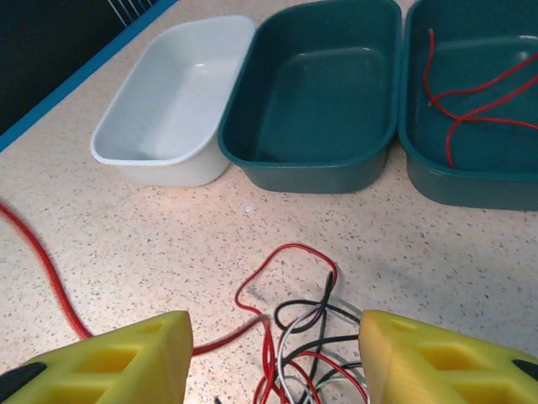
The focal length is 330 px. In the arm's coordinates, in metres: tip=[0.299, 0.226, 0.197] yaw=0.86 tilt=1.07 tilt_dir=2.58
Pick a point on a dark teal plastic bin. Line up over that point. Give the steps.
Dark teal plastic bin: at (308, 122)
Spot straight below the gripper: (338, 388)
Error right in the picture ≈ -0.002 m
Error up in the picture ≈ 0.269 m
Picture right, in the arm's axes = (cos(yaw), sin(yaw)) = (cos(0.86), sin(0.86)) = (0.652, 0.758)
Picture up, in the arm's axes = (-sin(yaw), cos(yaw)) = (-0.758, 0.652)
Move = error right × picture right + error up × picture up = -0.002 × (0.652, 0.758) + 0.269 × (-0.758, 0.652) = (-0.205, 0.174) m
Target = tip + move = (0.299, 0.226) + (-0.205, 0.174) = (0.094, 0.400) m
Length of the move = √((-0.205)² + 0.174²) = 0.269 m
Lined up to begin with (within 0.02 m)? 0.269 ≥ 0.02, so no
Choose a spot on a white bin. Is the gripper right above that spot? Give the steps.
White bin: at (155, 132)
Spot straight below the gripper: (338, 388)
Error right in the picture ≈ -0.209 m
Error up in the picture ≈ 0.308 m
Picture right, in the arm's axes = (cos(yaw), sin(yaw)) = (cos(0.86), sin(0.86)) = (0.652, 0.758)
Picture up, in the arm's axes = (-sin(yaw), cos(yaw)) = (-0.758, 0.652)
Move = error right × picture right + error up × picture up = -0.209 × (0.652, 0.758) + 0.308 × (-0.758, 0.652) = (-0.370, 0.042) m
Target = tip + move = (0.299, 0.226) + (-0.370, 0.042) = (-0.071, 0.268) m
Length of the move = √((-0.370)² + 0.042²) = 0.372 m
Lined up (within 0.02 m)? 0.372 ≥ 0.02, so no
